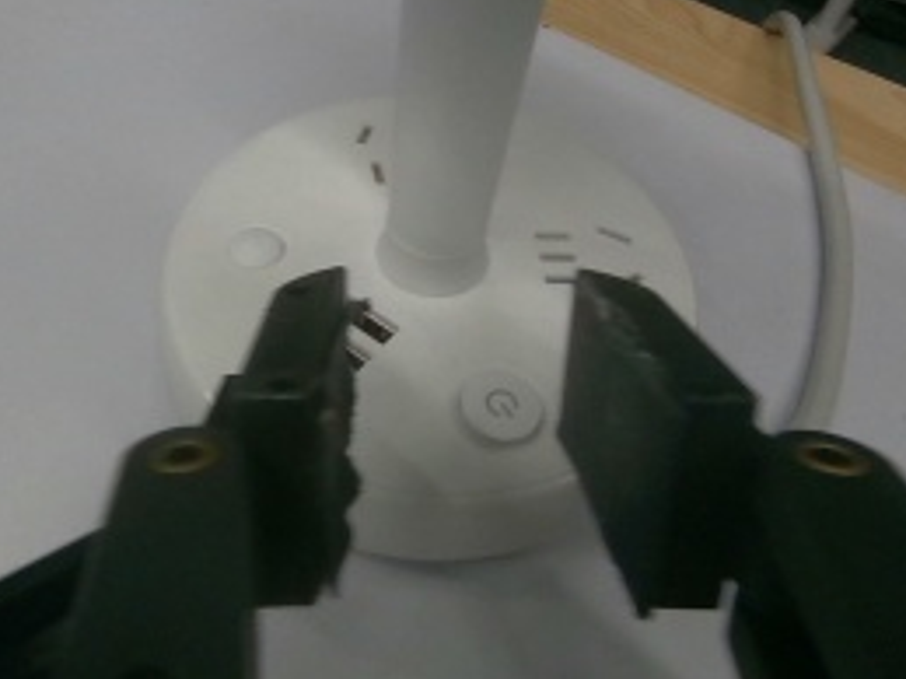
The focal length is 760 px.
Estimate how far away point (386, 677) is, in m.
0.139
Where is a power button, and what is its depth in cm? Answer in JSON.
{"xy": [501, 400], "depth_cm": 14.3}
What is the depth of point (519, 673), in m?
0.141
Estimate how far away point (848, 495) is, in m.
0.065
